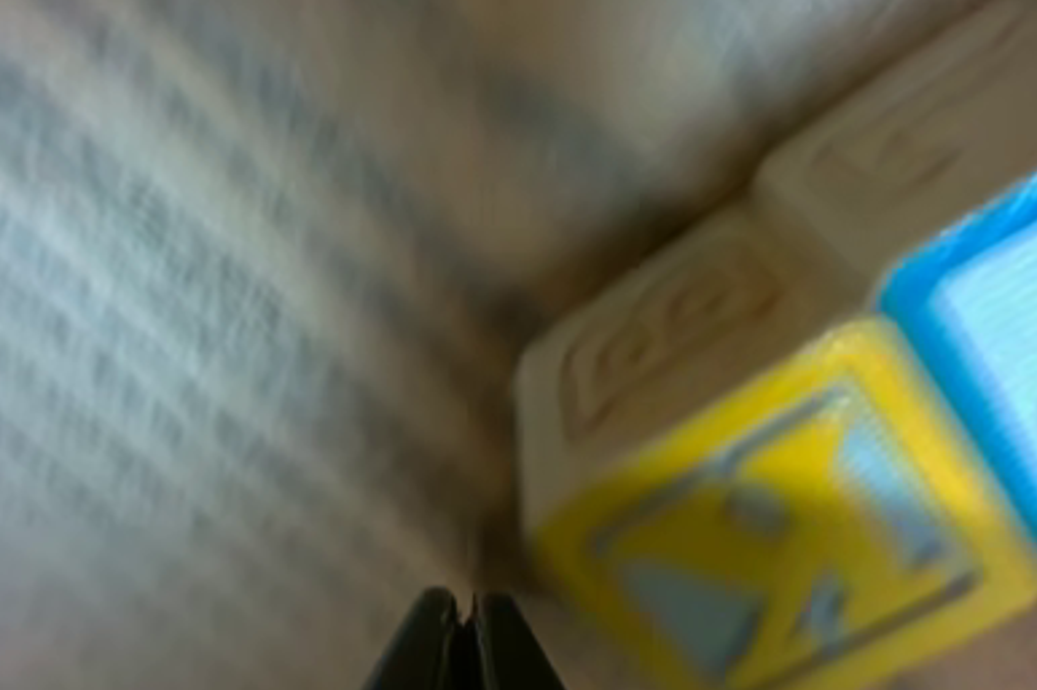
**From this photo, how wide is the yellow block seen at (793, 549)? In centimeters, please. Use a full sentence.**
The yellow block seen at (793, 549) has a width of 3.0 cm.

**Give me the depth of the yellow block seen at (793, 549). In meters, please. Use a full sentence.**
Measured from the camera, the yellow block seen at (793, 549) is 0.066 m away.

